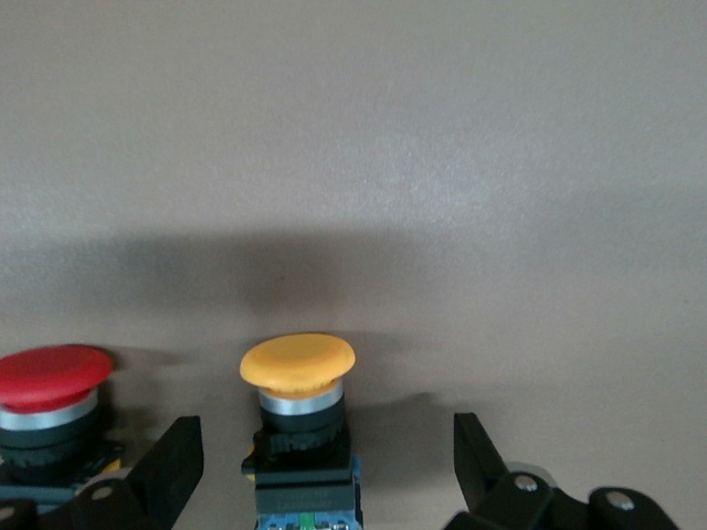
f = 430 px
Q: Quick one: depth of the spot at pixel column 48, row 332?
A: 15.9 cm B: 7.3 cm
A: A: 15.9 cm
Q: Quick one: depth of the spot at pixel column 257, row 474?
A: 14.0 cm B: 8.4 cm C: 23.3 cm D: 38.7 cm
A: A: 14.0 cm
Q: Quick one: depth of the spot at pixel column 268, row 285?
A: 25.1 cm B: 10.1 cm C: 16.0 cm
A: C: 16.0 cm
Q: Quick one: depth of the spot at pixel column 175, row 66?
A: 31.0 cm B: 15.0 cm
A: B: 15.0 cm
